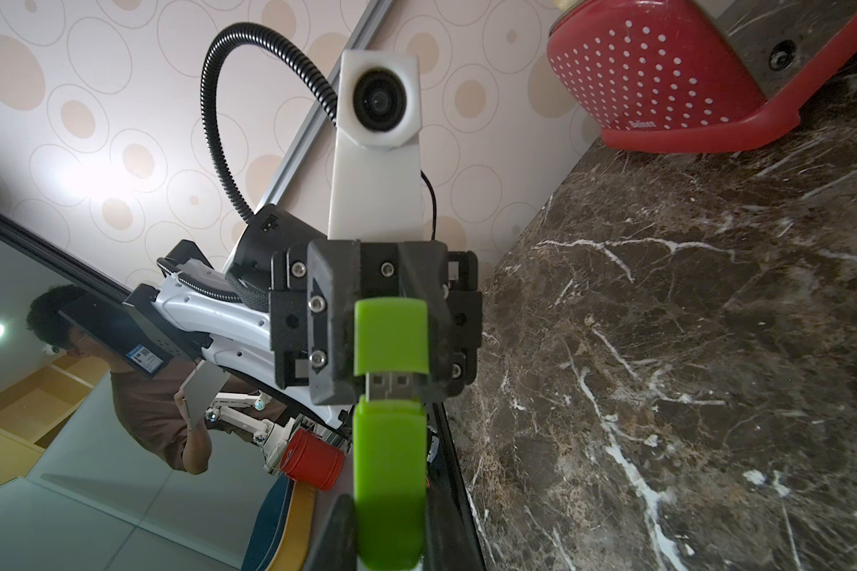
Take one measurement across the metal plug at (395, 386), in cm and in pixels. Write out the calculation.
Actual span ≈ 1.2 cm
Edges: (366, 386), (416, 386)
Apparent span = 416 - 366 = 50 px
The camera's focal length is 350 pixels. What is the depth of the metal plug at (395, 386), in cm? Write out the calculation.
Depth = focal length * actual span / apparent span = 350 * 1.2 / 50 = 8.4 cm
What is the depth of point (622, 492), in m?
0.27
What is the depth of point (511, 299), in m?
0.56
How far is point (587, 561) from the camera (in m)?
0.27
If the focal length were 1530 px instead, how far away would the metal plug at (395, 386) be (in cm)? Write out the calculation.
Depth = focal length * actual span / apparent span = 1530 * 1.2 / 50 = 36.7 cm
